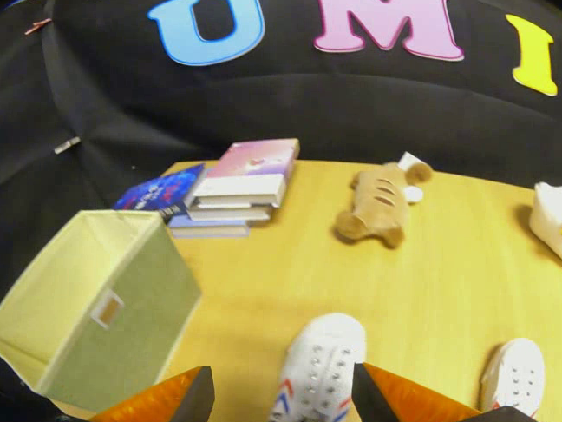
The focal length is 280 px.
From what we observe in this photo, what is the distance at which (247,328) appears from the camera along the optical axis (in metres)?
0.356

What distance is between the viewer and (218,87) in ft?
2.359

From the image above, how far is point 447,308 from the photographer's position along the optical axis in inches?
12.84

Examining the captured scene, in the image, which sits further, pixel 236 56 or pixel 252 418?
pixel 236 56

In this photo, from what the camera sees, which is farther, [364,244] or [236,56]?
[236,56]

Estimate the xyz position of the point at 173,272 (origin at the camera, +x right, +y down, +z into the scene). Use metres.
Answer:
(-0.144, 0.089, 0.352)

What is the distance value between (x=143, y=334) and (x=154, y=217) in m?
0.165

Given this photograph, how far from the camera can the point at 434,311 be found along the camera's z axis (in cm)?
32.7

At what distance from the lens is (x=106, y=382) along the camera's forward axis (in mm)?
214

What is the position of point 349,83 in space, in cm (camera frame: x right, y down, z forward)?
(16.6, -37.0, 63.2)

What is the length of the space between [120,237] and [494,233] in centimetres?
66.1

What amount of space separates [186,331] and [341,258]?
276 mm

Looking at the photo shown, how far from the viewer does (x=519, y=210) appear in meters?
0.487

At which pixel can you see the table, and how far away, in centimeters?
(441, 300), 34.1 centimeters

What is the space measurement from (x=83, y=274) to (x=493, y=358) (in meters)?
0.628

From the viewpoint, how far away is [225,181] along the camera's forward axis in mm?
525

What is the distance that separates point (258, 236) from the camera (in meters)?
0.529

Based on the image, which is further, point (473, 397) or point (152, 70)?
point (152, 70)
